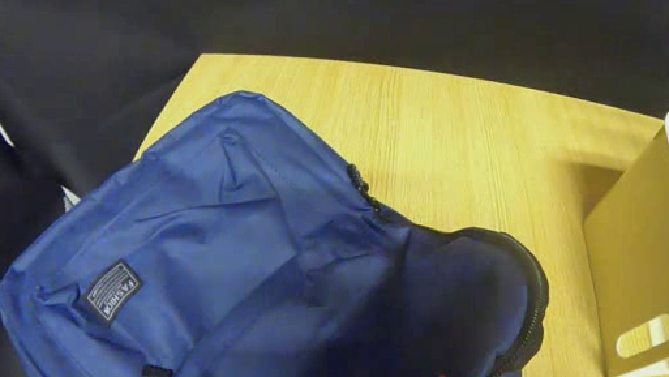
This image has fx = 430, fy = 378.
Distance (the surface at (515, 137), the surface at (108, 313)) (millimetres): 513
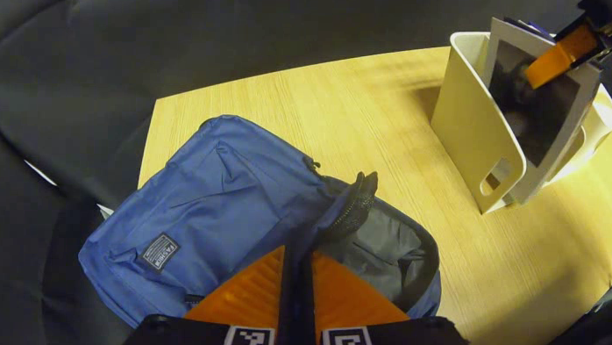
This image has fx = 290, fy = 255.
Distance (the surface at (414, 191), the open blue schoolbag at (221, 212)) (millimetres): 280
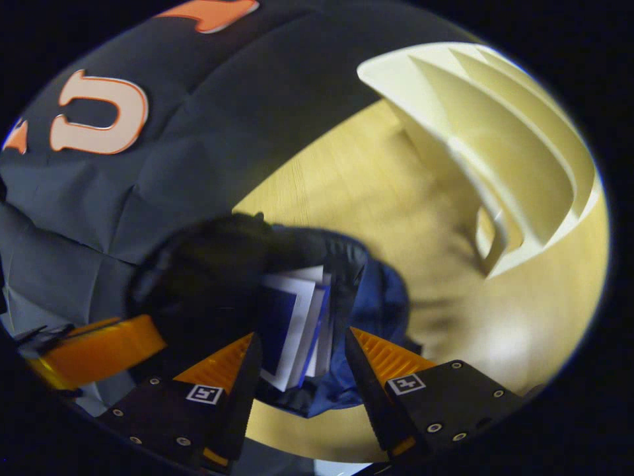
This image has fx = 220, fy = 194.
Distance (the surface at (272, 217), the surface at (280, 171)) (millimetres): 163
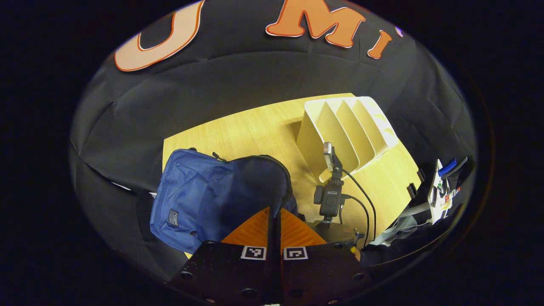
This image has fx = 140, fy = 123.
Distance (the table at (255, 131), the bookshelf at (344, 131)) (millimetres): 333
